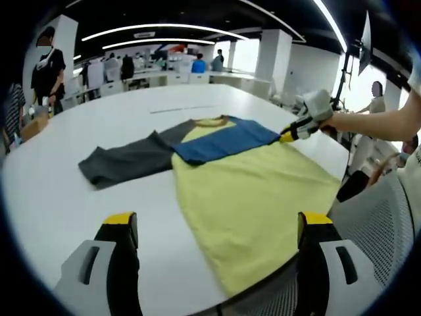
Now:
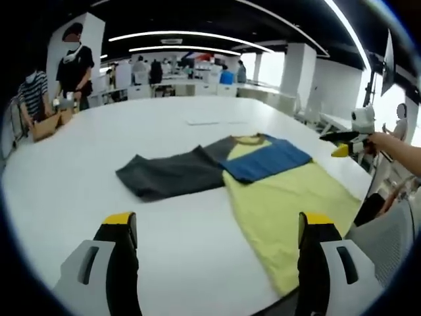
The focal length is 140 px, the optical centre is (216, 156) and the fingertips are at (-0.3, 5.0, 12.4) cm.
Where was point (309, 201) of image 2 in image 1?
[274, 182]
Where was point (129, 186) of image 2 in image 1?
[88, 176]
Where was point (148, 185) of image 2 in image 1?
[103, 173]
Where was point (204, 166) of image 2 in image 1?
[156, 151]
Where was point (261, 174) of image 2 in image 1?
[215, 154]
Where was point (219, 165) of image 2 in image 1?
[170, 148]
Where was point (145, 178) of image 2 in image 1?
[102, 167]
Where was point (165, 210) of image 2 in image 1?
[116, 196]
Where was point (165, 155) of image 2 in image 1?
[122, 144]
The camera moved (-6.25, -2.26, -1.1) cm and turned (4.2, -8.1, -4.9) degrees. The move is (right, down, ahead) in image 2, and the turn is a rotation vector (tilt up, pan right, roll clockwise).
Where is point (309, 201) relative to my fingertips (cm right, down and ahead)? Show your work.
Same point in image 1: (274, 182)
Lens distortion: too large to triangulate
Depth ≈ 25.5 cm
Right of the camera ≈ 21.2 cm
Down from the camera ≈ 10.1 cm
From the fingertips = (right, down, depth) - fingertips = (21.2, 10.1, 25.5) - (-0.3, 5.0, 12.4) = (21.5, 5.1, 13.1) cm
Would the fingertips close on that exact spot? no
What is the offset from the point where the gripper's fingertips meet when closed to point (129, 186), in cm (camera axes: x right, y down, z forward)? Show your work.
Same point in image 1: (88, 176)
Lens distortion: too large to triangulate
Depth ≈ 24.3 cm
Right of the camera ≈ -17.7 cm
Down from the camera ≈ 6.2 cm
From the fingertips = (right, down, depth) - fingertips = (-17.7, 6.2, 24.3) - (-0.3, 5.0, 12.4) = (-17.4, 1.2, 11.9) cm
Would the fingertips close on that exact spot? no
